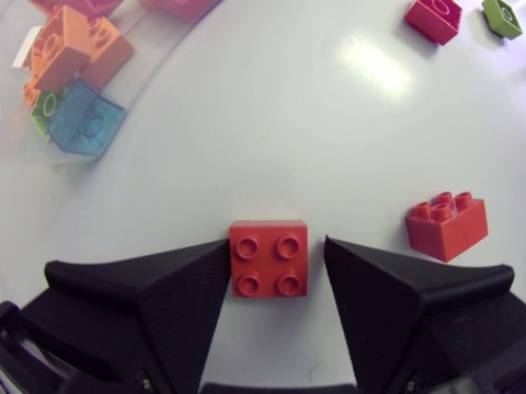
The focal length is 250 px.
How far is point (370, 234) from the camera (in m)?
0.117
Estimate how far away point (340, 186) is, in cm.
11.8
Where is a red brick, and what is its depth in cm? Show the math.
Location: (269, 258)
Edge pixels: (230, 258), (307, 258)
Size in pixels = 307 - 230 = 77 px
True size: about 3.0 cm
Distance = focal length * true size / size in pixels = 250 * 3.0 / 77 = 9.7 cm
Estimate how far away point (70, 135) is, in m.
0.084
